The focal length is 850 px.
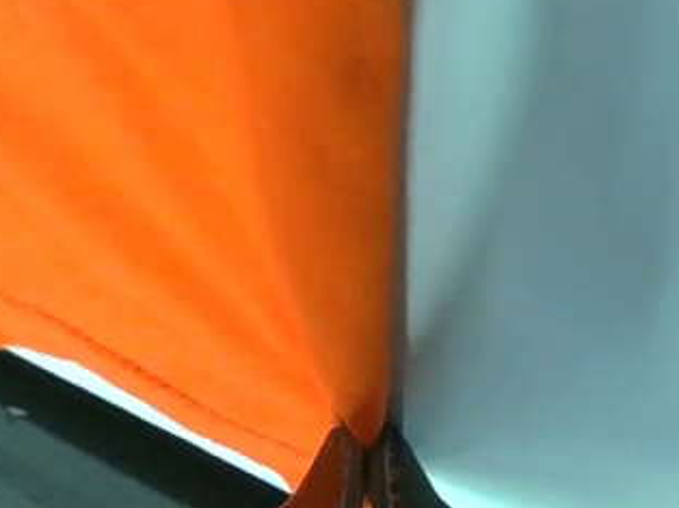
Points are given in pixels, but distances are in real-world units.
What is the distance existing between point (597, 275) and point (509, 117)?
0.081 ft

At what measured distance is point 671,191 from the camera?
0.097m

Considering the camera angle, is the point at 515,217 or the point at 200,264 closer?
the point at 515,217

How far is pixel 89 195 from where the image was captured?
0.517ft

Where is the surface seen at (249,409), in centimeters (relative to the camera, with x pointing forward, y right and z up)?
(17.5, -2.0, -3.3)

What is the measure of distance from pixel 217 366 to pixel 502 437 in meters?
0.060

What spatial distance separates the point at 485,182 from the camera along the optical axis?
113mm

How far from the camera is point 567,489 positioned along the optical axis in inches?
5.64

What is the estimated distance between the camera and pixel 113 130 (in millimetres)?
143

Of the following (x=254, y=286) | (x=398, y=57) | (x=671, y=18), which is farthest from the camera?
(x=254, y=286)

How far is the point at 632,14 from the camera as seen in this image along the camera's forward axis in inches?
3.44

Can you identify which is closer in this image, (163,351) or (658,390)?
(658,390)

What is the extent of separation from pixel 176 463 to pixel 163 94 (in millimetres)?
143

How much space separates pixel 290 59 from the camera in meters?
0.115

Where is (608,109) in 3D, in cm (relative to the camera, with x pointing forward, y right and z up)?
(9.6, 3.0, 1.6)

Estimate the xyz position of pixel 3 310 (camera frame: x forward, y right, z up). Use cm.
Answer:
(20.4, -8.2, -1.4)

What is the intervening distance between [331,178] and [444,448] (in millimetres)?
60

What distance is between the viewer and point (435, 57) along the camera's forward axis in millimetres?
106

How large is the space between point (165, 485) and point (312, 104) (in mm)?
161

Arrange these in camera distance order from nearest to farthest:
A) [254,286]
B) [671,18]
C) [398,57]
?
[671,18], [398,57], [254,286]

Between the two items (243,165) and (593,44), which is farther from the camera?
(243,165)

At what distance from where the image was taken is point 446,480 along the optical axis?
0.161 metres

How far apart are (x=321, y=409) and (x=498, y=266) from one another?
0.055m
